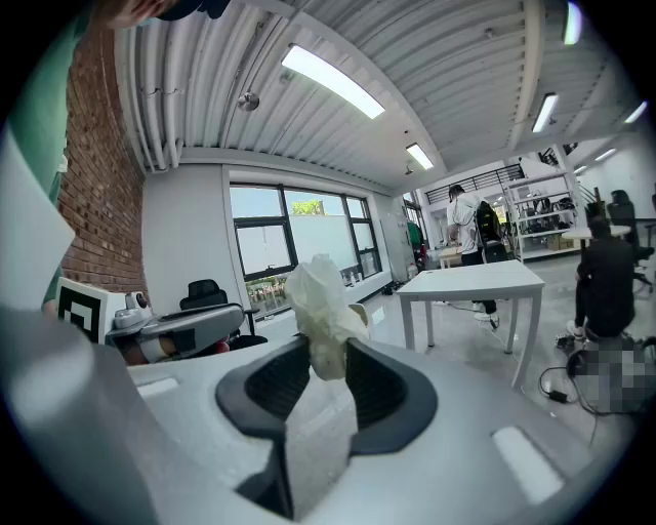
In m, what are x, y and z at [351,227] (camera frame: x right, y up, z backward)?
(0.528, 0.849, -3.660)

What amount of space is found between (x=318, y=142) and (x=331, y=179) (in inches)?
39.84

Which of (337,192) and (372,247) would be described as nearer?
(337,192)

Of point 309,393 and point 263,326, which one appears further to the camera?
point 263,326

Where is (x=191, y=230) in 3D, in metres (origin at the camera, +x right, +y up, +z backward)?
(-1.618, 0.377, -1.441)

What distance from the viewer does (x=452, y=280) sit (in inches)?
33.52

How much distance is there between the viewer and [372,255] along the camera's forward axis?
4244 millimetres

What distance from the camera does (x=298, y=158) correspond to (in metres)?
2.370

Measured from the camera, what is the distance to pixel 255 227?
225.6 cm

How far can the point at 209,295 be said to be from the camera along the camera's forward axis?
53.51 inches

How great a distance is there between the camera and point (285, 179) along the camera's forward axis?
2.460 m

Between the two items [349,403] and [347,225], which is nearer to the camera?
[349,403]

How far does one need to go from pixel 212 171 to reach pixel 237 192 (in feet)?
1.724

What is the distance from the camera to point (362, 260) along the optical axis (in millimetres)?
3910

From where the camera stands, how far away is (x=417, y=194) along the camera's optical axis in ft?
18.882

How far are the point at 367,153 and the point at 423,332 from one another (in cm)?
312.3

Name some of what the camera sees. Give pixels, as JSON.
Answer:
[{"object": "crumpled white tissue", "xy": [320, 303]}]

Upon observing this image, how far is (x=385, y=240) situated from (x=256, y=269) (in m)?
3.271
